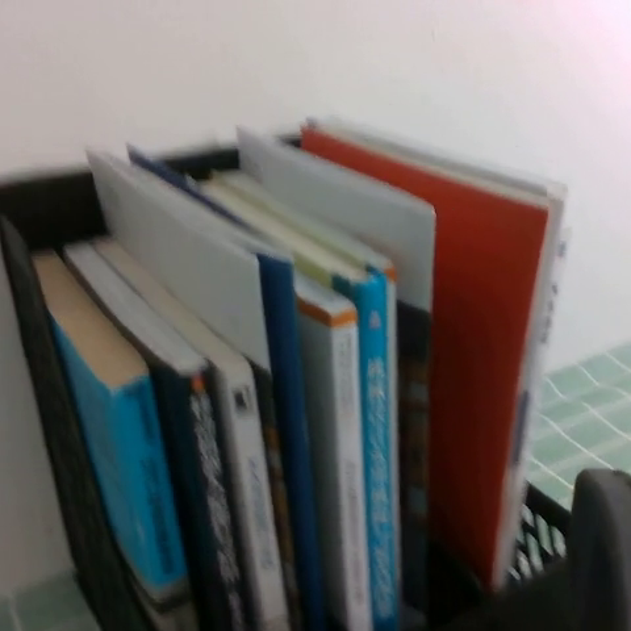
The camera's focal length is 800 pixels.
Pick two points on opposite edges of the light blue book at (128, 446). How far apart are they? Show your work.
True span ≈ 17.3 cm
Opposite edges: (81, 287), (173, 596)
Apparent span = √((173 - 81)² + (596 - 287)²) = 322 px
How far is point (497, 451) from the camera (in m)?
0.452
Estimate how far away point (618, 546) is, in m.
0.091
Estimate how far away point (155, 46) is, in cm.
49.9
